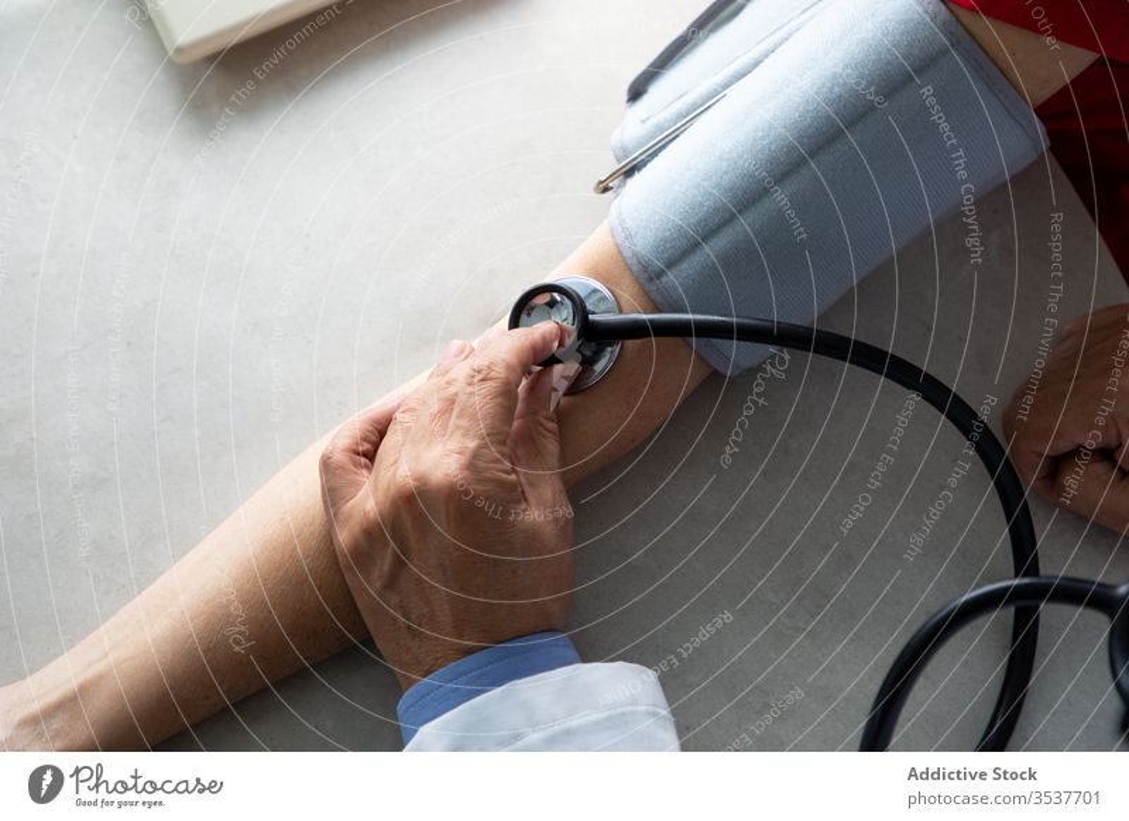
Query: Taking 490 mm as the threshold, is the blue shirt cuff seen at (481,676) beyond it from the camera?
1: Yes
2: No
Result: 1
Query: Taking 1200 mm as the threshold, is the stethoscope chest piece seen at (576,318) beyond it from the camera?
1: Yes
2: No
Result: 2
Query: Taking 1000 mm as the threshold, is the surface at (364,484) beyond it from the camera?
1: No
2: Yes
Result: 1
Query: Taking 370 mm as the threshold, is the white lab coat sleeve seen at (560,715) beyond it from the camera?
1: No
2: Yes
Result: 2
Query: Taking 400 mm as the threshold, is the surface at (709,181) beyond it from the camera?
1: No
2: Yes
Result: 2
